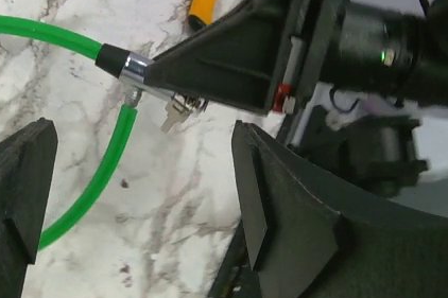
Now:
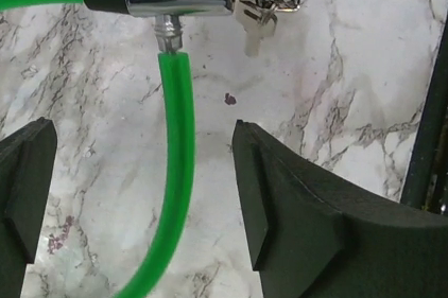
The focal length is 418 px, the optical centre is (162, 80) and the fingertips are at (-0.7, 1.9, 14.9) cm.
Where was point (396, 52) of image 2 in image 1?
[231, 177]
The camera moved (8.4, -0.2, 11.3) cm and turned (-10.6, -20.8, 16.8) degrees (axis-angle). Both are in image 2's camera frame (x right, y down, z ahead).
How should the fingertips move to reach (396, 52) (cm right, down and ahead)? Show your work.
Match in image 1: (231, 177)
Lens distortion: small, but the parallax is too slight for a reliable depth
Depth ~ 32.3 cm
Right of the camera ~ 18.3 cm
Down from the camera ~ -2.2 cm
Offset = (right, down, depth) - fingertips = (18.3, -2.2, 32.3) - (-0.7, 1.9, 14.9) = (19.0, -4.1, 17.4) cm
Between the fingers? no
